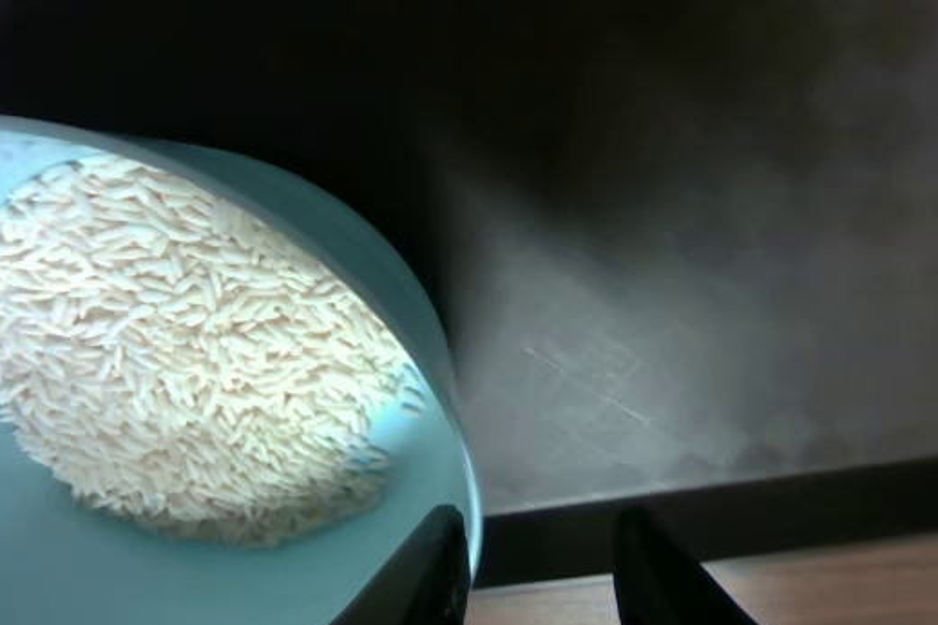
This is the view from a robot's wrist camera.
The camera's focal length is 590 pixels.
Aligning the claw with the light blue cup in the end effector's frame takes 101 millimeters to the left and 36 millimeters down.
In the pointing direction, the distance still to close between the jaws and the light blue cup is 19 millimeters.
